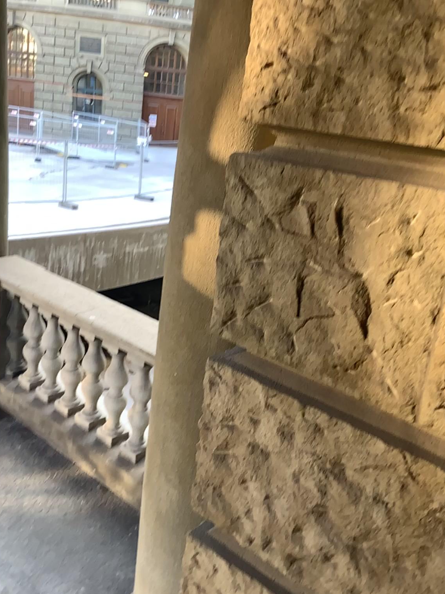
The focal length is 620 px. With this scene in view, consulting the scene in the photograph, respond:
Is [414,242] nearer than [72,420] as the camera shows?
Yes

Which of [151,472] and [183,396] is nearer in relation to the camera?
[183,396]

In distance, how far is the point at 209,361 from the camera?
158 centimetres

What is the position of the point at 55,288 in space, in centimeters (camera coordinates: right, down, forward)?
(-111, -6, 409)

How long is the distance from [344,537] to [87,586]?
2.08 meters

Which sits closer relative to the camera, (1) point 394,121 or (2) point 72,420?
(1) point 394,121

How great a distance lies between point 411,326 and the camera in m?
1.18

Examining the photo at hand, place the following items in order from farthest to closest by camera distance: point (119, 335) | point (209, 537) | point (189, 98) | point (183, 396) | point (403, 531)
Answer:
point (119, 335) → point (183, 396) → point (189, 98) → point (209, 537) → point (403, 531)

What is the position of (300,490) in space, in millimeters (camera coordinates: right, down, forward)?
(176, 435, 1429)

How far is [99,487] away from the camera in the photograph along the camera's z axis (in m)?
3.75

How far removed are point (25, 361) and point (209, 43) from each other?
3.08 meters

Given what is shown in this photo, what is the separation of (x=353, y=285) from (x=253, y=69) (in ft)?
1.66

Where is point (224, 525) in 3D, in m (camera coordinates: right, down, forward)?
(0.01, 0.59, 1.63)

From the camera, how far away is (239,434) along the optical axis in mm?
1525

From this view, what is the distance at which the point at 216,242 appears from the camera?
1843 millimetres

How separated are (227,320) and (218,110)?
0.74 meters

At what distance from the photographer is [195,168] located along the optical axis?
1.96m

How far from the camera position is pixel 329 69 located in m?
1.20

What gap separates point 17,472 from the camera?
3.80 meters

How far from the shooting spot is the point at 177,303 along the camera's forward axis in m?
2.12

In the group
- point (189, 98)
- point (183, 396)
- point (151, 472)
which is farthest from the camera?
point (151, 472)

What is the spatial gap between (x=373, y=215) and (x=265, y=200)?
26 cm

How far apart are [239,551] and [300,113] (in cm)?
112
